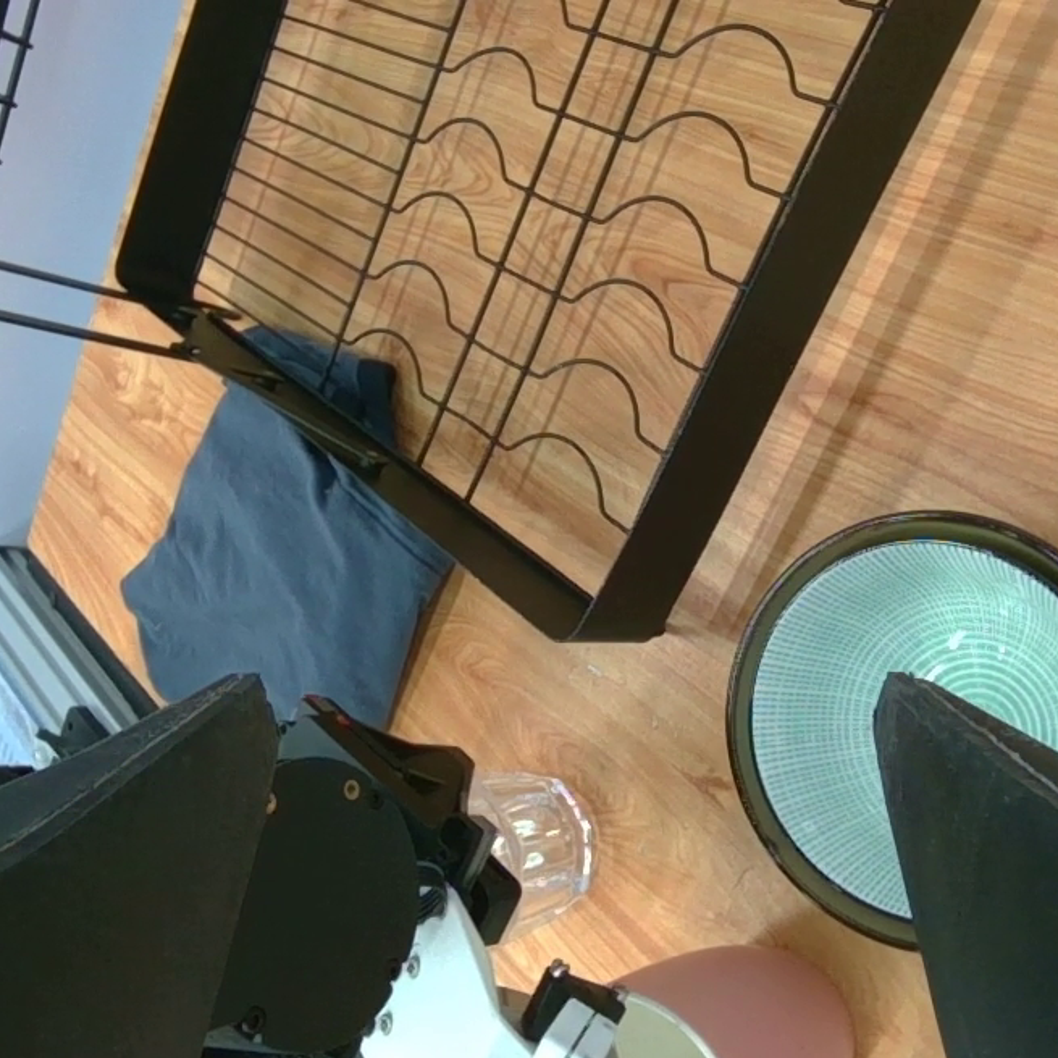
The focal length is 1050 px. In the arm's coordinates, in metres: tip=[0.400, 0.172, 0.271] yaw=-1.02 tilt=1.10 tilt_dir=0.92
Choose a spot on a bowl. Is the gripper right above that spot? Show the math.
Bowl: at (845, 690)
Going straight down, the gripper lands at: (1018, 686)
Gap right in the image ≈ -0.040 m
Gap up in the image ≈ -0.001 m
Image right, in the arm's axes = (cos(yaw), sin(yaw)) = (cos(-1.02), sin(-1.02)) = (0.523, -0.852)
Image up, in the arm's axes = (-sin(yaw), cos(yaw)) = (0.852, 0.523)
Move = gap right × image right + gap up × image up = -0.040 × (0.523, -0.852) + (-0.001) × (0.852, 0.523) = (-0.022, 0.034) m
Target = tip + move = (0.400, 0.172) + (-0.022, 0.034) = (0.378, 0.206) m
Distance to move = √((-0.022)² + 0.034²) = 0.040 m
Lined up (within 0.02 m)? 0.040 ≥ 0.02, so no
